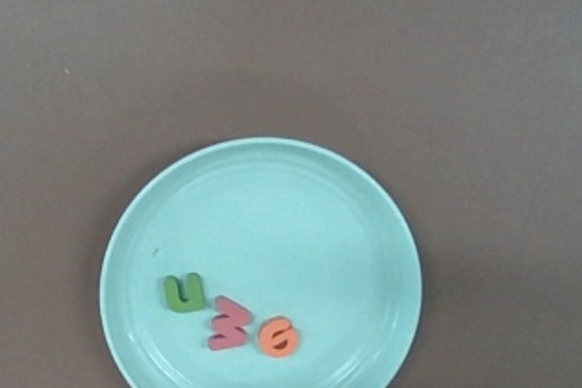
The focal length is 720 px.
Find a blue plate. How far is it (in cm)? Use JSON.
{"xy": [288, 232], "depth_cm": 45.1}
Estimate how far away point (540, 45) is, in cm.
42.3
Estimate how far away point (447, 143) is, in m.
0.440
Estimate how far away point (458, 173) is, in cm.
44.5
